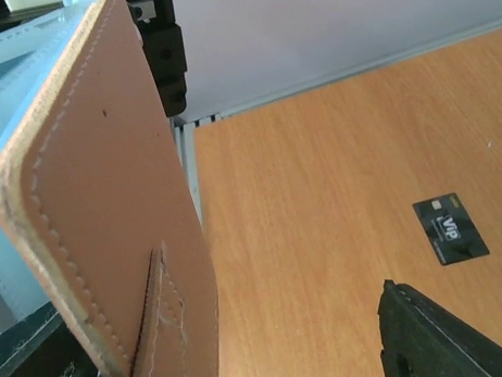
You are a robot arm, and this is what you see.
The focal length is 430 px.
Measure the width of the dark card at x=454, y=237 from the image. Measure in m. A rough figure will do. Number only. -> 0.05
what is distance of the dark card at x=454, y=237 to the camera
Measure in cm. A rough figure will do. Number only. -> 48
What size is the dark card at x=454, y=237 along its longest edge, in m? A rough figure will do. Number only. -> 0.08
